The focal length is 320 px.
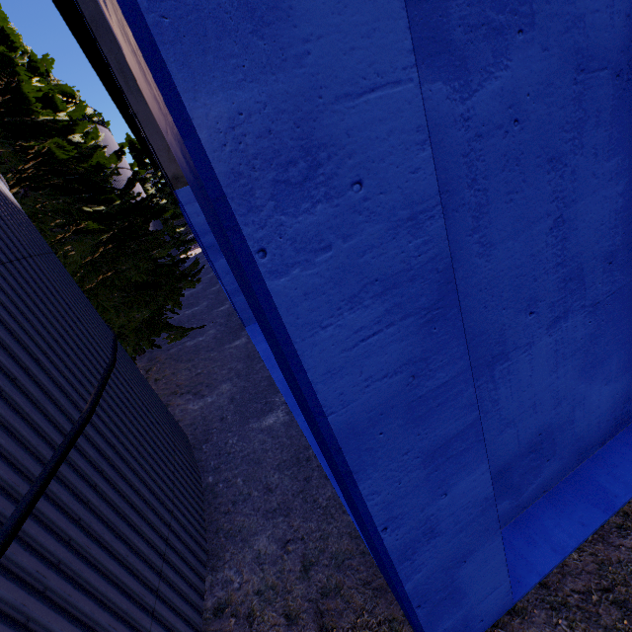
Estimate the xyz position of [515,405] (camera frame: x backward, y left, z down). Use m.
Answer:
(-3.02, -1.91, 0.86)

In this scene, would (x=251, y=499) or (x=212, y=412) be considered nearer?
(x=251, y=499)

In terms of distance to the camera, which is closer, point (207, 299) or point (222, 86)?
point (222, 86)

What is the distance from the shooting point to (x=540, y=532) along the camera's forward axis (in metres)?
3.45

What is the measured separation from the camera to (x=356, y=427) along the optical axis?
5.46ft

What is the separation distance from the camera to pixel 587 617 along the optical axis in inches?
112

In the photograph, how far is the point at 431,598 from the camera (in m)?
2.45

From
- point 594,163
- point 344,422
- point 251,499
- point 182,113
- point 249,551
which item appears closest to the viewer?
point 182,113

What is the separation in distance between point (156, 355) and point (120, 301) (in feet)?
8.11

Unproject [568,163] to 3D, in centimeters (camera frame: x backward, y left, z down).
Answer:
(-240, -192, -116)

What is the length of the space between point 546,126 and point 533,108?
19 cm

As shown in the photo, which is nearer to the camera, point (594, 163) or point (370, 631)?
point (594, 163)

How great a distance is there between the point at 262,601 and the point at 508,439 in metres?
3.48

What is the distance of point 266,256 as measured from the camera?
124 cm

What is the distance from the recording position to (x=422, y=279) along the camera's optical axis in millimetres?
1557

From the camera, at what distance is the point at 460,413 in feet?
6.41

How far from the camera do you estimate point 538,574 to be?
3.17 m

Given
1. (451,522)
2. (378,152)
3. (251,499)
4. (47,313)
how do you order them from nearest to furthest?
(378,152) < (451,522) < (47,313) < (251,499)

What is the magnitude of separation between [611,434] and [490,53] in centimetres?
456

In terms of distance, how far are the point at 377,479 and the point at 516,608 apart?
2728 mm

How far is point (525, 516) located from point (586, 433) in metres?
1.21

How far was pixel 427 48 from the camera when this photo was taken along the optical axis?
1755mm

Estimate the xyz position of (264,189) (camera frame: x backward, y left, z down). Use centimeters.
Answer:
(-117, 19, -47)
